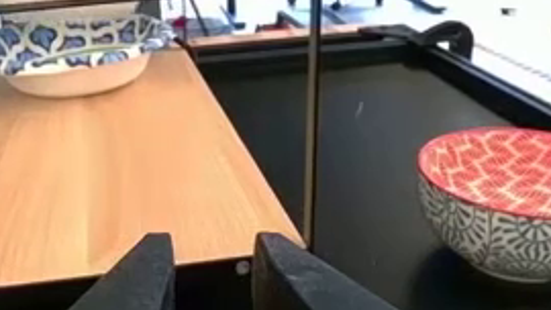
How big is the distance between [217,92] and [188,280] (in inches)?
15.86

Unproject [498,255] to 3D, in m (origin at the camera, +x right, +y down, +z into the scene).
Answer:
(0.118, 0.055, 0.384)

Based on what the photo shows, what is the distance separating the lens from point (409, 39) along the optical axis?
847 mm

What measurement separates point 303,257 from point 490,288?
0.336 metres

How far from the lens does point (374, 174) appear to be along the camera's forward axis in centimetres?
54.5

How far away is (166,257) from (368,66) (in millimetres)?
739

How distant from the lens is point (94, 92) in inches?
22.17

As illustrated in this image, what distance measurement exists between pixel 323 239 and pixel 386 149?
0.160m

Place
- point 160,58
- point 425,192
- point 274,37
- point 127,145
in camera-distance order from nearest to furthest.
point 425,192 < point 127,145 < point 160,58 < point 274,37

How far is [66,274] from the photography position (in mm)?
326

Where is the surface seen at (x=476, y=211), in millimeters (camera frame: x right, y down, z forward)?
(103, 30, 373)

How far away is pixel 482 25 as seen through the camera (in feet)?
15.209

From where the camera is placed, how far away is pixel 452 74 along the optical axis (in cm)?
77.0

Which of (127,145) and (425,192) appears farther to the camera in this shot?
(127,145)

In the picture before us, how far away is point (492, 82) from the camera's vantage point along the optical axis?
2.327 ft

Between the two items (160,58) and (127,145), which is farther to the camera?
(160,58)

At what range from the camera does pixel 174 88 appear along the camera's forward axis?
577 mm

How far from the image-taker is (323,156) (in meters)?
0.578

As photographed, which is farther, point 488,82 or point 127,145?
point 488,82

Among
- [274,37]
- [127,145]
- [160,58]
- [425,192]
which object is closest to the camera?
[425,192]

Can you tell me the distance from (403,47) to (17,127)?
1.662 feet

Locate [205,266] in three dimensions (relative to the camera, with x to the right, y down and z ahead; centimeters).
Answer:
(-3.7, 5.7, 34.1)

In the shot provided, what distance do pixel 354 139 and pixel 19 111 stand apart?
0.953 feet
